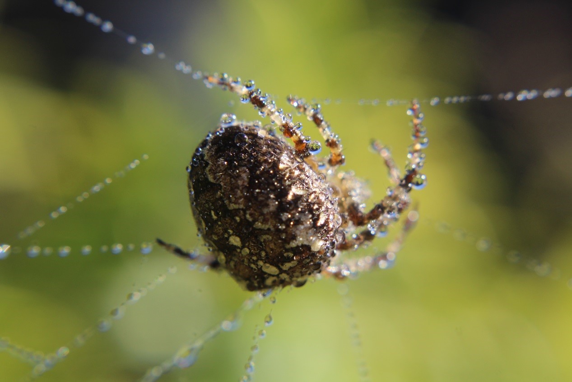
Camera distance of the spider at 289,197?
I'd say 3.2cm.
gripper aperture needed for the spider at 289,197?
My estimate is 1.1cm.
